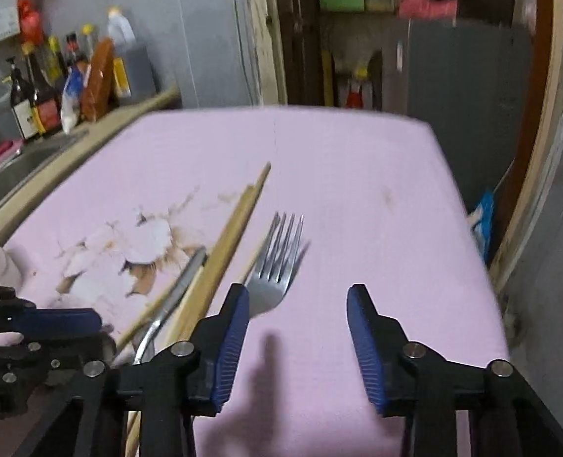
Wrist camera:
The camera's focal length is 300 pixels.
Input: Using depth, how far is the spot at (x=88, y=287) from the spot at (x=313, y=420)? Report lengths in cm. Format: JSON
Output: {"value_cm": 18.1}
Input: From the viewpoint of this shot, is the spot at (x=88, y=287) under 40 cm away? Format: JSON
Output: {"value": true}
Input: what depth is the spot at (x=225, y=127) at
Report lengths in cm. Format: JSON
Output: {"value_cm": 37.9}
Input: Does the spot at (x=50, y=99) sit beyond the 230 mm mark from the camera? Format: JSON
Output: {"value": true}
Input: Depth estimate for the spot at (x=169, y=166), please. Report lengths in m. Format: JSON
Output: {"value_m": 0.322}
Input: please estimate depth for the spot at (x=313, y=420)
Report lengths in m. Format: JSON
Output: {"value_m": 0.120}
